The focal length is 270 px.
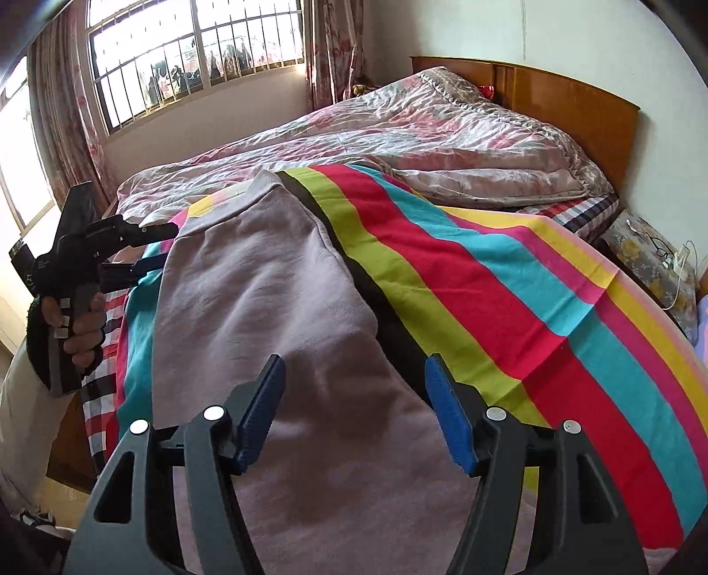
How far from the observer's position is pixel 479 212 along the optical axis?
1.290 ft

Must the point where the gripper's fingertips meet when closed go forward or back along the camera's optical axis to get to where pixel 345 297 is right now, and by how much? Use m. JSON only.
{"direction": "forward", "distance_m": 0.055}

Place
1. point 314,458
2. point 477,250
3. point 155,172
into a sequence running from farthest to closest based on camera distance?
point 155,172, point 477,250, point 314,458

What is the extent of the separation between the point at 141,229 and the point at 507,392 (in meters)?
0.351

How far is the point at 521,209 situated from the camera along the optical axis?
675 millimetres

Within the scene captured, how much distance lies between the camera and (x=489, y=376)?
172 millimetres

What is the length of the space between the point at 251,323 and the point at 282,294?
0.111 feet

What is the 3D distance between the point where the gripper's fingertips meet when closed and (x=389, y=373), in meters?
0.042

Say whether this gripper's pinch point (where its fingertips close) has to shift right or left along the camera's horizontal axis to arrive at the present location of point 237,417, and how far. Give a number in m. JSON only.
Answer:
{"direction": "left", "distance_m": 0.038}

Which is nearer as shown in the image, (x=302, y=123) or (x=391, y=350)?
(x=391, y=350)

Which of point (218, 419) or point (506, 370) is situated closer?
point (218, 419)

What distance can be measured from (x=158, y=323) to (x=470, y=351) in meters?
0.272

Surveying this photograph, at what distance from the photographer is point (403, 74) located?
1.537 metres

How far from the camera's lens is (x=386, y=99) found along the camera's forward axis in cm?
122.3

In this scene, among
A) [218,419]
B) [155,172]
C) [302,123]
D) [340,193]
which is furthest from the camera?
[302,123]

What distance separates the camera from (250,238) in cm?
25.1

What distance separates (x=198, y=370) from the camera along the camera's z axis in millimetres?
175

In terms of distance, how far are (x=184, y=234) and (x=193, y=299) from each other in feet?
0.325

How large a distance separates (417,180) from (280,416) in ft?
2.086

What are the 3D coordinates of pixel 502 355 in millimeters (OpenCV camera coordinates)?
(111, 47, 182)

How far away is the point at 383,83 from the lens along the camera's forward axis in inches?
68.80

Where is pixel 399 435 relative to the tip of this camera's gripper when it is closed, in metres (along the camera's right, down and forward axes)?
(0.023, 0.043, 0.009)

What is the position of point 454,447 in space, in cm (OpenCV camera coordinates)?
(3.1, 4.9, 7.4)

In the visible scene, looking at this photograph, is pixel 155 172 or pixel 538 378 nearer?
pixel 538 378

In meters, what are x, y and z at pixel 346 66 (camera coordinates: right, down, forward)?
(-0.067, -1.627, 1.463)

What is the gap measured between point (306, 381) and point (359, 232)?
0.195 m

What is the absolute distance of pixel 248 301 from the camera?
0.206 m
